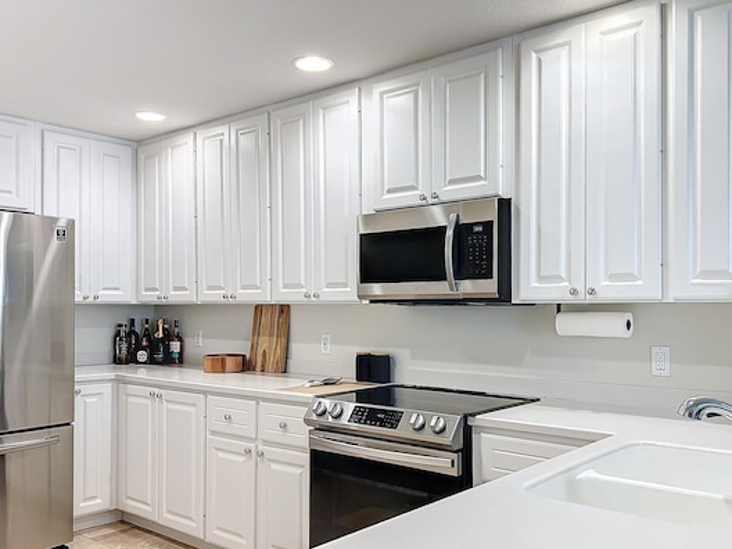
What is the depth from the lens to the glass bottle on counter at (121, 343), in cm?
448.8
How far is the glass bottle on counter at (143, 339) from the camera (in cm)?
452.3
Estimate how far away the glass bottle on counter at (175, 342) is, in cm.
450.4
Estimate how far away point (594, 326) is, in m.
2.58
